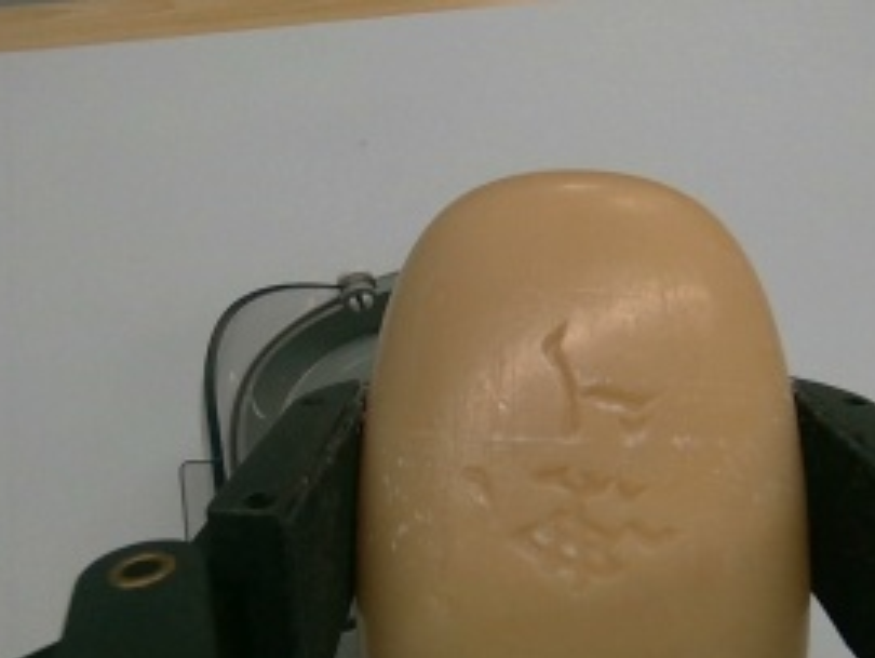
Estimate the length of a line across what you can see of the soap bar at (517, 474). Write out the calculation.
True span ≈ 5.3 cm
Endpoints: (364, 474), (802, 474)
Apparent span = 802 - 364 = 438 px
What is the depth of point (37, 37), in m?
0.312
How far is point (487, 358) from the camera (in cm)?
8.2
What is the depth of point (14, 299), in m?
0.229
